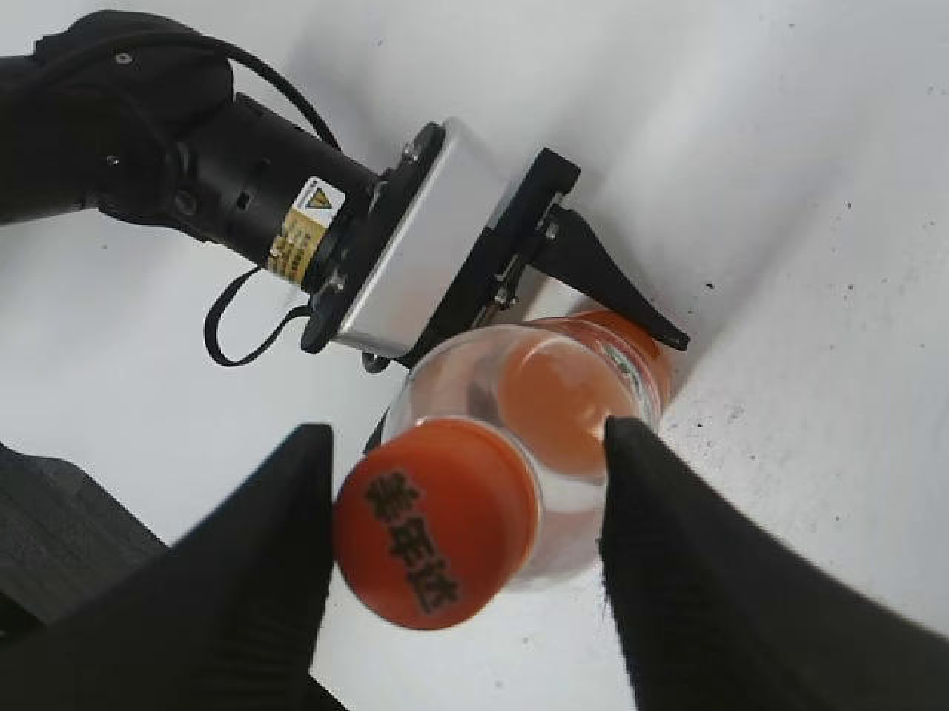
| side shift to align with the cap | left 0.6 cm |
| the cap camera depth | 10.5 cm |
